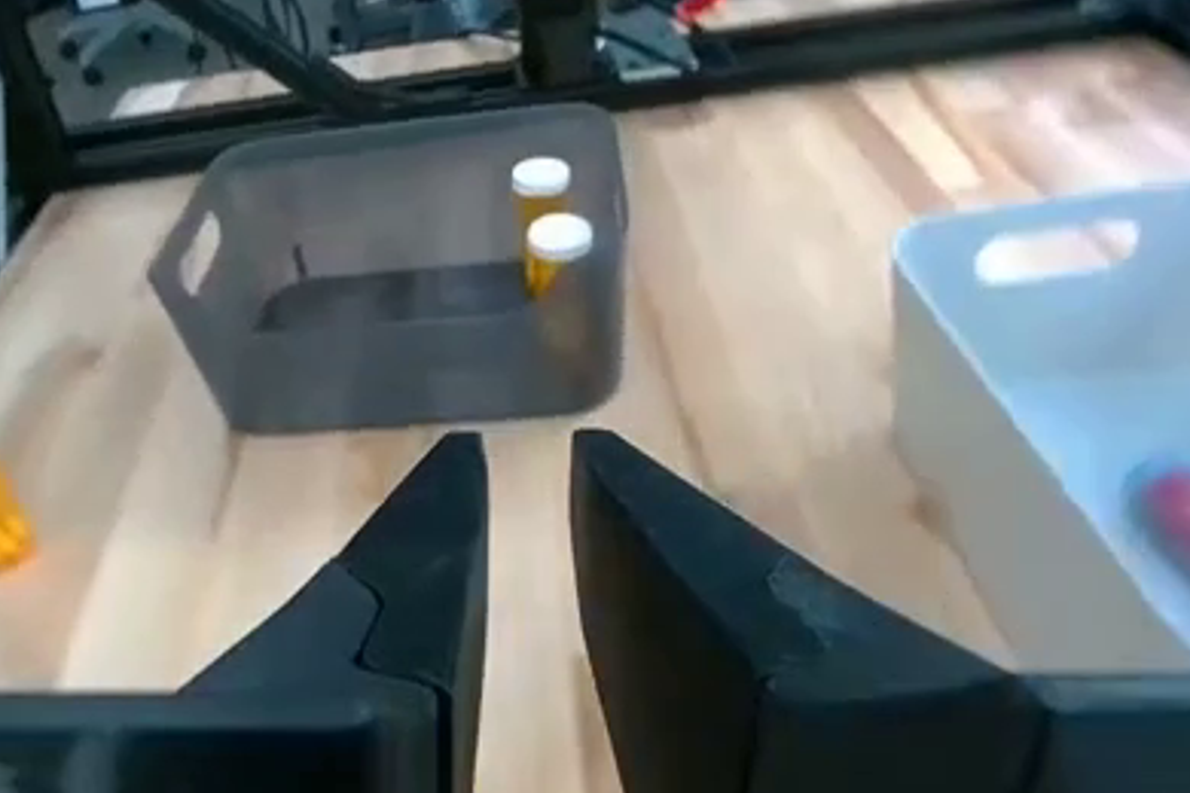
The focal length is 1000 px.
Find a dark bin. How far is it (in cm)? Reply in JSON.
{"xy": [340, 276], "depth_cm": 52.7}
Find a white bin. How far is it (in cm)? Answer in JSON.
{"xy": [1179, 352], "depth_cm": 36.4}
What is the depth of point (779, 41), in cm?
65.6
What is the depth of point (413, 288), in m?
0.509
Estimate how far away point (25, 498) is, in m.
0.421
